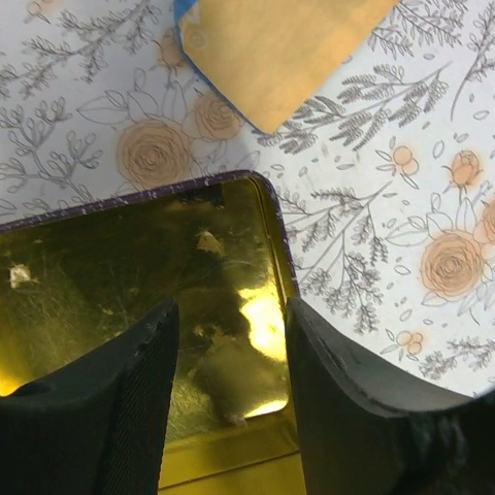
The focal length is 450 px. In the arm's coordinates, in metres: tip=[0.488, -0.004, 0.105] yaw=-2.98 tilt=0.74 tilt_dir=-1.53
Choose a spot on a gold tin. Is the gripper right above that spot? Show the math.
Gold tin: at (13, 296)
Spot straight below the gripper: (216, 261)
Gap right in the picture ≈ -0.109 m
Gap up in the picture ≈ -0.017 m
Picture right, in the arm's axes = (cos(yaw), sin(yaw)) = (cos(-2.98), sin(-2.98)) = (-0.987, -0.161)
Picture up, in the arm's axes = (-sin(yaw), cos(yaw)) = (0.161, -0.987)
Move = gap right × picture right + gap up × picture up = -0.109 × (-0.987, -0.161) + (-0.017) × (0.161, -0.987) = (0.105, 0.034) m
Goal = tip + move = (0.488, -0.004) + (0.105, 0.034) = (0.593, 0.030) m
Distance to move = √(0.105² + 0.034²) = 0.110 m
Lined up (within 0.02 m)? 0.110 ≥ 0.02, so no
